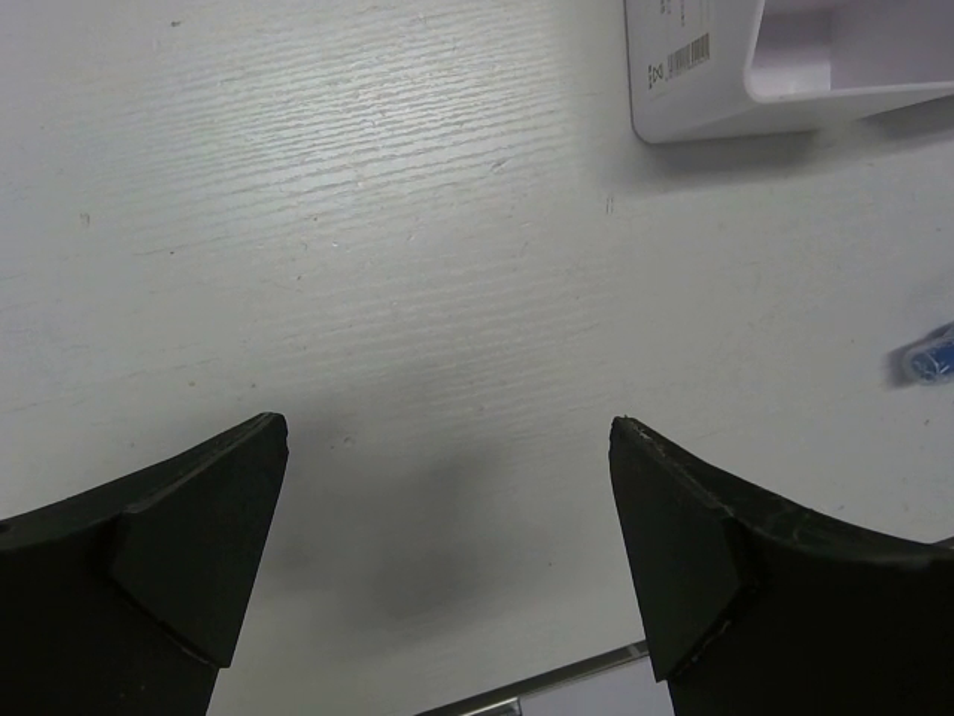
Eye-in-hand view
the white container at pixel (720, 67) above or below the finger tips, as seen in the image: Above.
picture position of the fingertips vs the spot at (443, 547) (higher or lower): Higher.
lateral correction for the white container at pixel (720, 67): Right.
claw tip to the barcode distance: 14.4 cm.
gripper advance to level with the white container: 9.5 cm.
